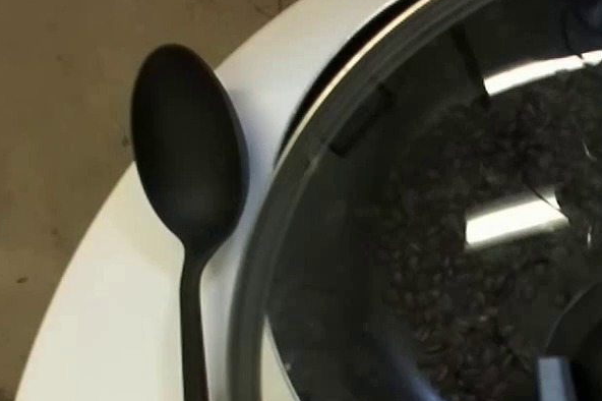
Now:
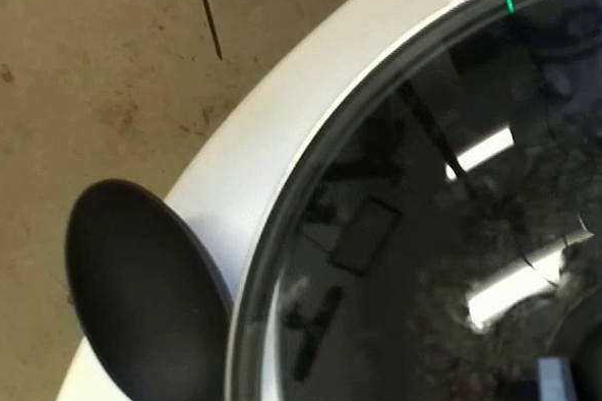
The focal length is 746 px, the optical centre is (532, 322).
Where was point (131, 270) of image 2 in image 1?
[179, 120]
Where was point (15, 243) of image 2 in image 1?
[87, 78]
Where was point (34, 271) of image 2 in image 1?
[98, 107]
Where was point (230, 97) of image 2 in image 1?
out of view
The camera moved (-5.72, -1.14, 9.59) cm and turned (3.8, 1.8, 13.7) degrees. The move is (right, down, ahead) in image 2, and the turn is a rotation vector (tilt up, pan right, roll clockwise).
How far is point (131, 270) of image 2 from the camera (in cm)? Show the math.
In image 1: (179, 120)
Lens distortion: small
With the camera's turn undone = (179, 120) rotated by (-3.8, -1.8, -13.7) degrees = (122, 261)
Shift in x = 122 − 131 = -9 px, too small to triangulate
Estimated depth ≈ 33.1 cm
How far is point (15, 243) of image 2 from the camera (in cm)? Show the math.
In image 1: (87, 78)
Lens distortion: small
With the camera's turn undone = (87, 78) rotated by (-3.8, -1.8, -13.7) degrees = (22, 242)
Shift in x = 22 − 15 = 7 px, too small to triangulate
Estimated depth ≈ 121.7 cm
